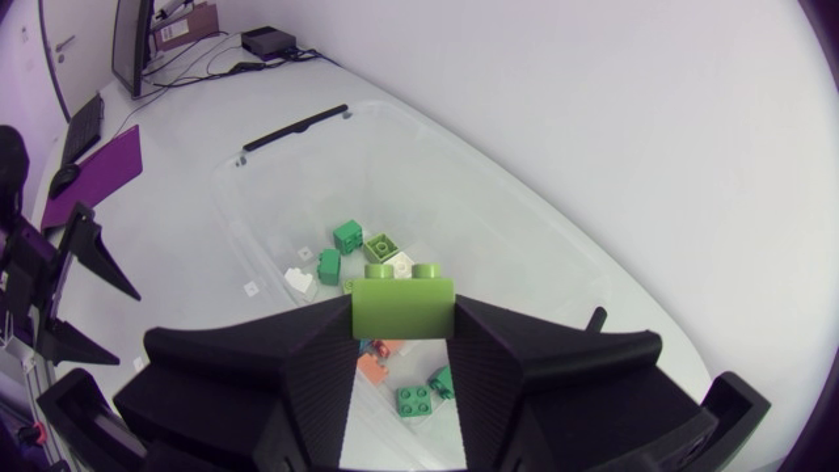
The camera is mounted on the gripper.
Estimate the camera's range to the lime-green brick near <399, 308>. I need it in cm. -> approximately 9.1 cm
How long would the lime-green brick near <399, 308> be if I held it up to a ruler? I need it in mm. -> approximately 32 mm
